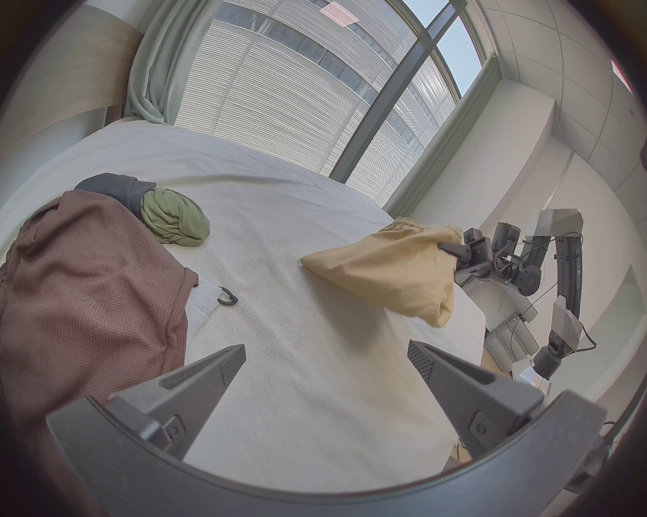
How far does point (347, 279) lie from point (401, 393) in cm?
20.8

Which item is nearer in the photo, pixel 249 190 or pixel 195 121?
pixel 249 190

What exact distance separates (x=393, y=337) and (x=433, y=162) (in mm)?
2005

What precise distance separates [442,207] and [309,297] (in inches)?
81.70

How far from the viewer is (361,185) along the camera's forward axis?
1.614 metres

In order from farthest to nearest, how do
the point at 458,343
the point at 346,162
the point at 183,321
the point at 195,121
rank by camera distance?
the point at 346,162, the point at 195,121, the point at 458,343, the point at 183,321

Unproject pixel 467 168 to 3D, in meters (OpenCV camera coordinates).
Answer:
(1.634, -1.020, 1.462)

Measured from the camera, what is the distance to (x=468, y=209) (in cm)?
149.9

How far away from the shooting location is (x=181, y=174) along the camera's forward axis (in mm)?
327

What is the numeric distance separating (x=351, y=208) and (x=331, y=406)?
82.6 cm

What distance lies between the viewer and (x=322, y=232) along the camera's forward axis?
0.485m

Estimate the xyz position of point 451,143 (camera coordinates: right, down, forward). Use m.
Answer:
(1.429, -1.285, 1.425)

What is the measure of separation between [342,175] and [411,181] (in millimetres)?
795

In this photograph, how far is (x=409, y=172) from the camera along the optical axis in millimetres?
1618

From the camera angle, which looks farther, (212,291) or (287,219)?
(287,219)

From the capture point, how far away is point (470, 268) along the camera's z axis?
0.282 m

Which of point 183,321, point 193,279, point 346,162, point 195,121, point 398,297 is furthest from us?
point 346,162

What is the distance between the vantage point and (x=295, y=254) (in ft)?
1.150

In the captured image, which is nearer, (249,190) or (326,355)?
(326,355)

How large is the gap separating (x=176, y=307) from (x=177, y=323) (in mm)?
16

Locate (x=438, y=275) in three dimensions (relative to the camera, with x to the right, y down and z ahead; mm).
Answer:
(168, 24, 224)

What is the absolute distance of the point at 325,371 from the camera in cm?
20.1

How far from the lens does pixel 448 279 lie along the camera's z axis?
219 millimetres
